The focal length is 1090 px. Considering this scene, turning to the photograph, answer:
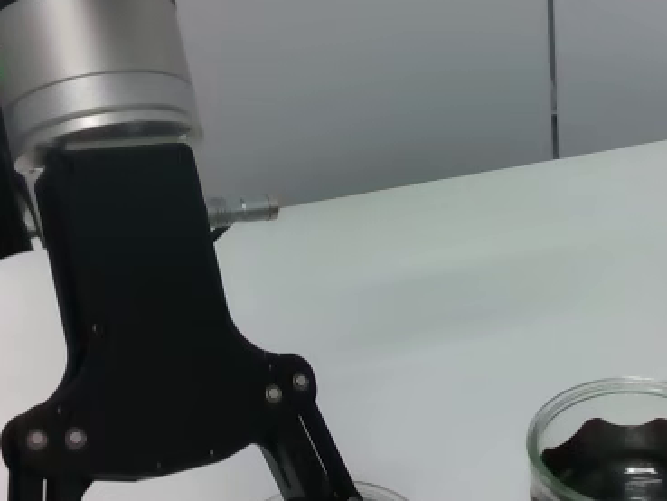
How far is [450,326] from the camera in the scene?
54.4cm

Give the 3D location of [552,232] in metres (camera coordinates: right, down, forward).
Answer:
(0.123, -0.010, 0.609)

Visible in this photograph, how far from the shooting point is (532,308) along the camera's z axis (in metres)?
0.546

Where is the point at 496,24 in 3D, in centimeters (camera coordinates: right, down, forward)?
(11.6, -16.2, 77.7)

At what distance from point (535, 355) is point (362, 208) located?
18.7 centimetres

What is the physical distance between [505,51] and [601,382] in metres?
0.421

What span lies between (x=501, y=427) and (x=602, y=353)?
69 mm

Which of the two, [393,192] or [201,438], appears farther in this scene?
[393,192]

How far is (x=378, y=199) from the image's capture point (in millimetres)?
674

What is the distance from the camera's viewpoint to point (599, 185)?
0.647 m

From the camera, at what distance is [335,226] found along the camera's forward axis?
65.0 centimetres

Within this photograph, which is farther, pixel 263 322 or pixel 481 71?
pixel 481 71

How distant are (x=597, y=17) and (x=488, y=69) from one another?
0.282 feet

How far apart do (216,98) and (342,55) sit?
0.096 meters

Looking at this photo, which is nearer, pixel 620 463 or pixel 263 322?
pixel 620 463

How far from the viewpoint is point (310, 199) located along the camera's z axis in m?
0.835

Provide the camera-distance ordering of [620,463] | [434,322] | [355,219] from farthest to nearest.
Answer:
[355,219] > [434,322] > [620,463]

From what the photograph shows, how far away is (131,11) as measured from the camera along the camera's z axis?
30.4cm

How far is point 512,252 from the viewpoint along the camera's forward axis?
595 mm

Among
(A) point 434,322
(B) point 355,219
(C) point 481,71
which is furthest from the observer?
(C) point 481,71

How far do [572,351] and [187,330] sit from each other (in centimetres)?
26.1

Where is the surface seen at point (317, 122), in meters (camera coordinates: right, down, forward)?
(-0.012, -0.094, 0.804)

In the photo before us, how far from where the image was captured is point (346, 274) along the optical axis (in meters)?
0.603
